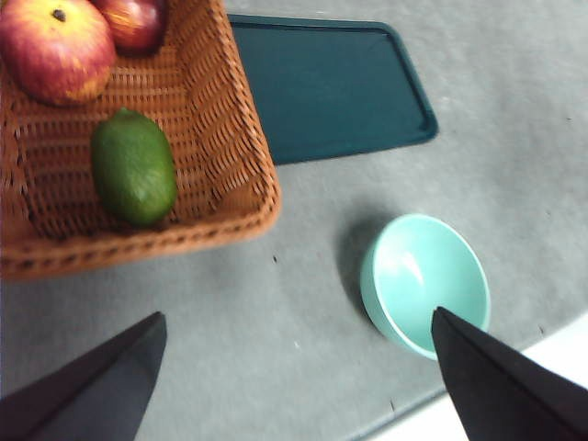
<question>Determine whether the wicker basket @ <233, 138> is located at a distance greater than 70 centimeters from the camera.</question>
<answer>No.</answer>
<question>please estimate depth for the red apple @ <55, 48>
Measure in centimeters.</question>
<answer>About 26.1 centimeters.</answer>
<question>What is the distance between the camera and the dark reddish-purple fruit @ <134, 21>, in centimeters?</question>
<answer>The dark reddish-purple fruit @ <134, 21> sits about 30.6 centimeters away.</answer>
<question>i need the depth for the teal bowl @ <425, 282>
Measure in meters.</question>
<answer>0.415 meters.</answer>
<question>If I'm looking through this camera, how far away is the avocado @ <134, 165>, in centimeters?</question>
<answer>Its depth is about 26.6 centimeters.</answer>
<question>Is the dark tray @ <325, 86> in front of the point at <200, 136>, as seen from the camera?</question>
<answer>No.</answer>
